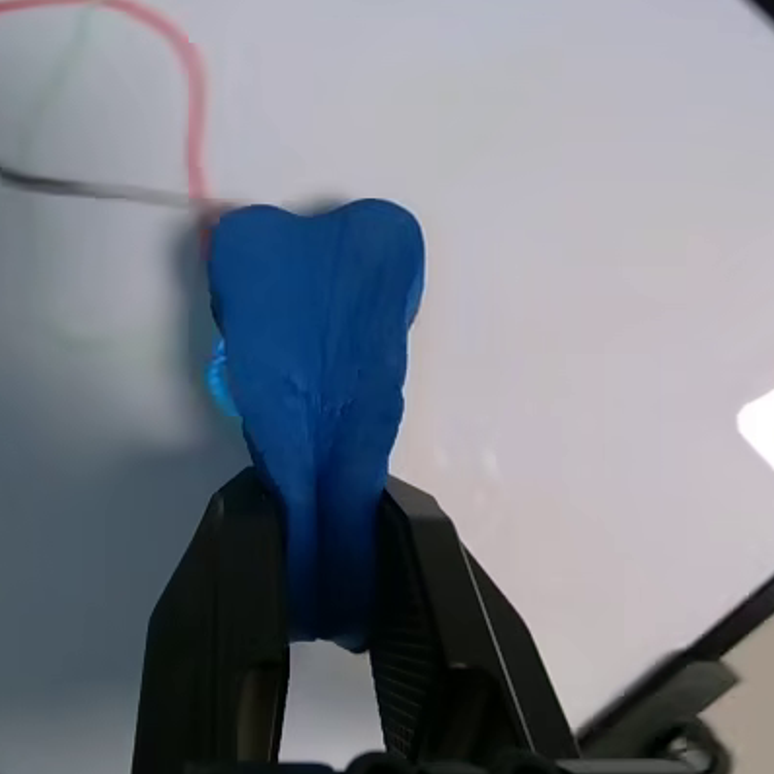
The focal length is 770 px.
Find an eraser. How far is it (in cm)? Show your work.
Pixel: (317, 349)
Edges: (316, 214), (316, 638)
Span in pixels = 638 - 214 = 424 px
Physical span: about 6.8 cm
Depth = focal length * physical span / span in pixels = 770 * 6.8 / 424 = 12.3 cm
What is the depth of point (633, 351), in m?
0.159
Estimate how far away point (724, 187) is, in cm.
15.5
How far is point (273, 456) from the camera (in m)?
0.110
